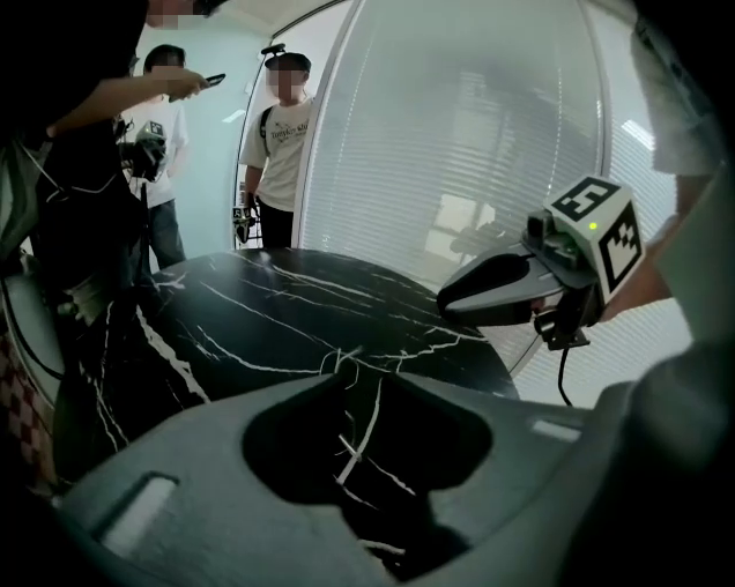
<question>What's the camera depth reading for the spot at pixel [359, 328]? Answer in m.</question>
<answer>I'd say 0.295 meters.</answer>
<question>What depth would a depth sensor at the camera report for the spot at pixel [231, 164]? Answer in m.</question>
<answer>About 0.966 meters from the camera.</answer>
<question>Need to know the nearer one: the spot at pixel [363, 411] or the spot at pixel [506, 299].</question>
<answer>the spot at pixel [506, 299]</answer>
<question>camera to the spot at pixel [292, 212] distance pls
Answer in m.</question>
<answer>Depth: 0.804 meters.</answer>
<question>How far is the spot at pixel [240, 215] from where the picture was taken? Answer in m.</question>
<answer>0.742 meters from the camera.</answer>
